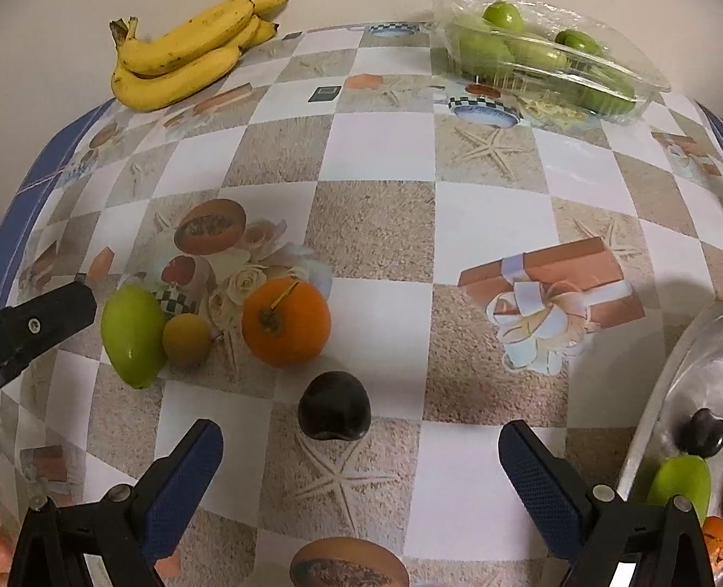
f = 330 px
**What is the direct line distance between the spot at [265, 505] and the spot at [354, 111] in centimetres?**
It's about 23.8 cm.

**Report the point-to-point distance between the spot at [343, 387] and the spot at [211, 189]. Measure in centimetres.**
Best guess: 16.0 cm.

**Verify: the spot at [343, 387] has smaller depth from the camera than the spot at [211, 189]. (yes/no)**
yes

**How much extra depth does the spot at [168, 191] have over the spot at [562, 462] in centimetres?**
By about 13.4 cm.

**Depth comparison between the spot at [354, 111] and the spot at [265, 505]: which is farther?**
the spot at [354, 111]

